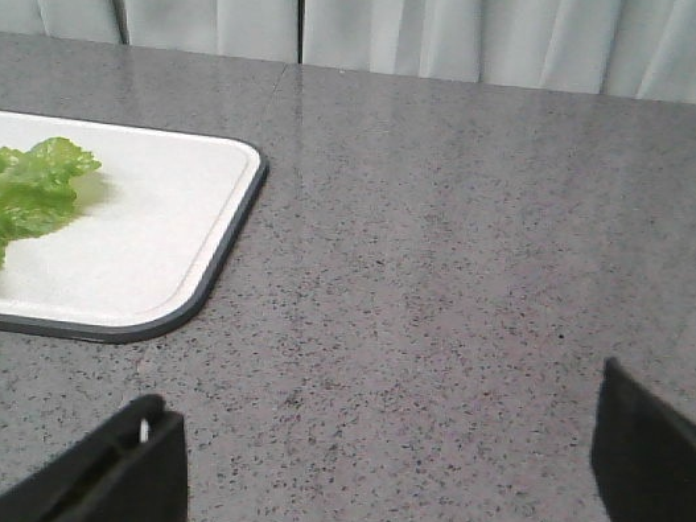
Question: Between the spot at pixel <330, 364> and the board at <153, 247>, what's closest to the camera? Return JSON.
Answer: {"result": "spot at pixel <330, 364>"}

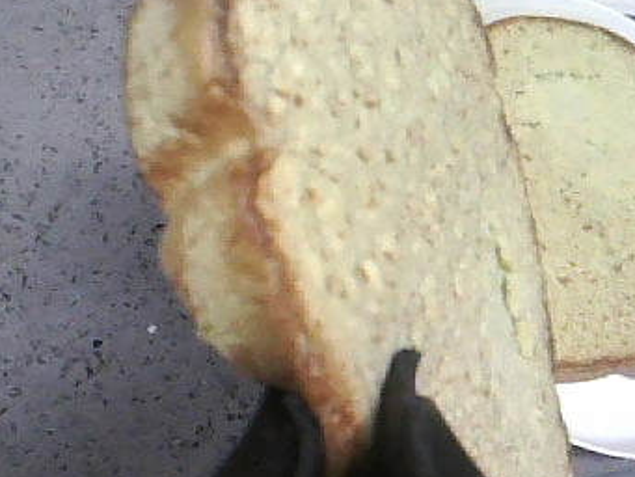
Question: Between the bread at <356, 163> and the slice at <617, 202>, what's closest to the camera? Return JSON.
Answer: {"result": "bread"}

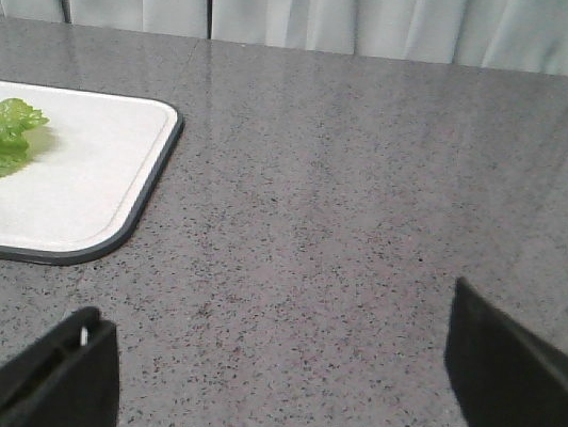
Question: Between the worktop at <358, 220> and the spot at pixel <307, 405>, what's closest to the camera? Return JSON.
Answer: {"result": "spot at pixel <307, 405>"}

